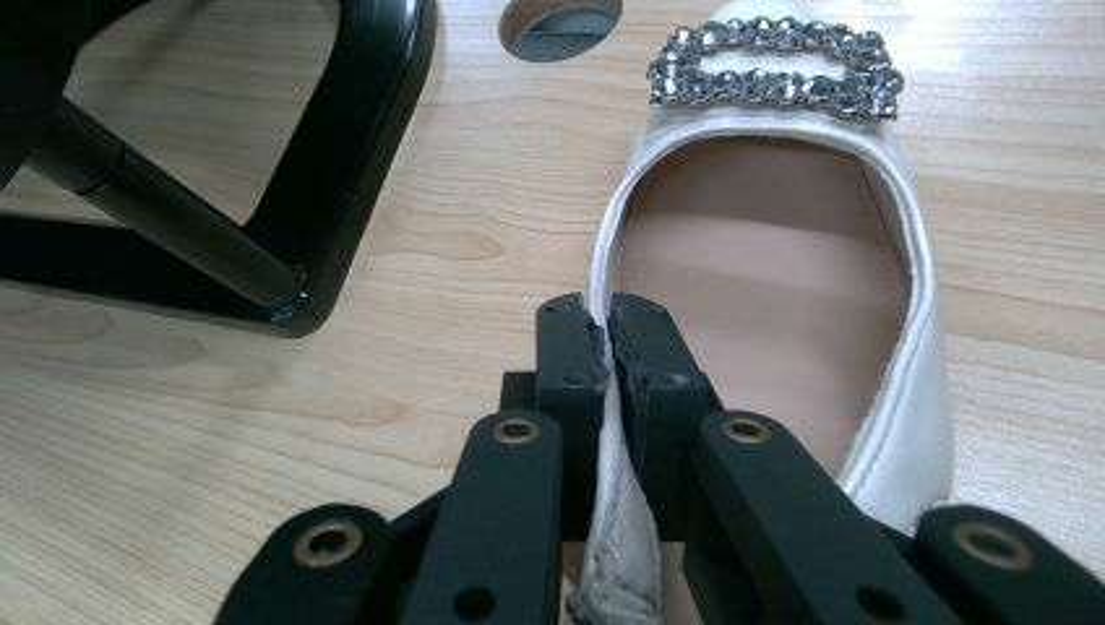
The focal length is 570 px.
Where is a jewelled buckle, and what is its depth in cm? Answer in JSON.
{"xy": [858, 97], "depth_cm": 10.9}
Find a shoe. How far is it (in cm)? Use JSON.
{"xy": [764, 235], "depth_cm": 16.0}
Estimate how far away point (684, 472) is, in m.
0.079
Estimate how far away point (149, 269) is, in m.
0.206
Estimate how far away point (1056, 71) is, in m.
0.162
